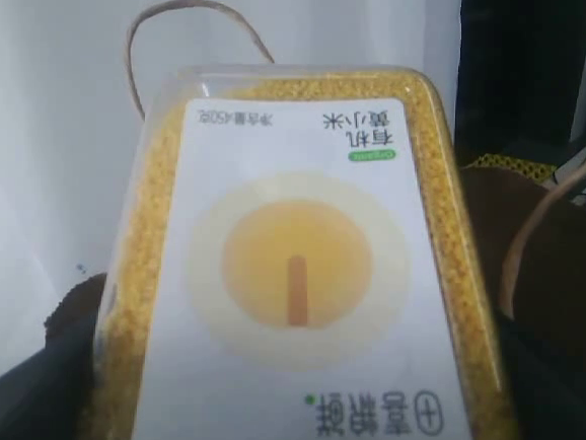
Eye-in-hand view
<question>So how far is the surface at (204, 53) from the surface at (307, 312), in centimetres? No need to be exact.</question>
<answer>44 centimetres</answer>
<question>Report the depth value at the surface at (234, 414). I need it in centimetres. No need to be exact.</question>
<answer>8 centimetres</answer>
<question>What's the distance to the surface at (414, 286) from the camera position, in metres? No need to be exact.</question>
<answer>0.09 metres</answer>
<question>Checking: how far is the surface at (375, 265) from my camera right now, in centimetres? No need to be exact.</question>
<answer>9 centimetres</answer>
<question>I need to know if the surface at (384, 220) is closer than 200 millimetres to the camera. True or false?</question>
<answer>true</answer>
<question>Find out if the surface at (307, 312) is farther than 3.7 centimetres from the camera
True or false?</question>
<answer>true</answer>
